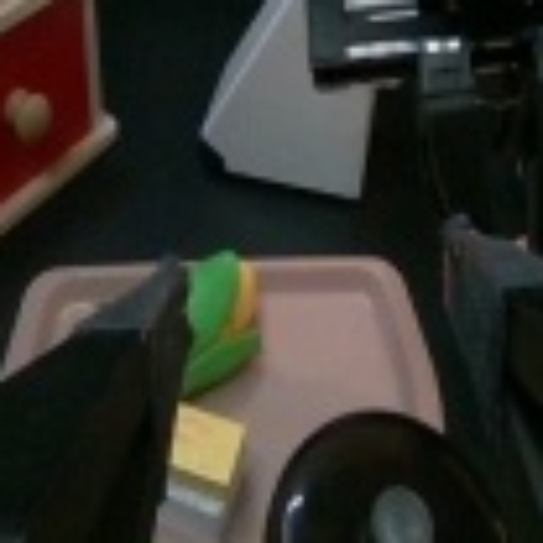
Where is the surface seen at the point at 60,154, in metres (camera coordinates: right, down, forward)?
(-0.132, -0.056, 0.514)

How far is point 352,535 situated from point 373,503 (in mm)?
14

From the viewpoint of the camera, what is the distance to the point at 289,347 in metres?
0.453

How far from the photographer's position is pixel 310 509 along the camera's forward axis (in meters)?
0.371

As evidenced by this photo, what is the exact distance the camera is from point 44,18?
46.5 centimetres

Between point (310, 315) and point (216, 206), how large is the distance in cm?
8.9

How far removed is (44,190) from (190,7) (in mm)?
200

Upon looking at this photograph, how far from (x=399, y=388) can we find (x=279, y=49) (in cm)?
16.2

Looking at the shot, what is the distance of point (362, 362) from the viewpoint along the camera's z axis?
1.473 feet

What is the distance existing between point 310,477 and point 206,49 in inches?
12.35

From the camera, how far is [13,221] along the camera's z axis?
19.53 inches

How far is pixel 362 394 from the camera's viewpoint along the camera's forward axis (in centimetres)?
43.6

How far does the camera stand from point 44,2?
0.456m

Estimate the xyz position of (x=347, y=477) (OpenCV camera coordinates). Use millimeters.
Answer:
(34, 69, 378)

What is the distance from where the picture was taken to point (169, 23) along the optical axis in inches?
24.94

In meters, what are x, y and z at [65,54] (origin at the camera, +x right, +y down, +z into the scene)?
(-0.123, -0.097, 0.487)

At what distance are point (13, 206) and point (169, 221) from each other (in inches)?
3.66

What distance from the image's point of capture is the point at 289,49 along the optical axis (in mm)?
474
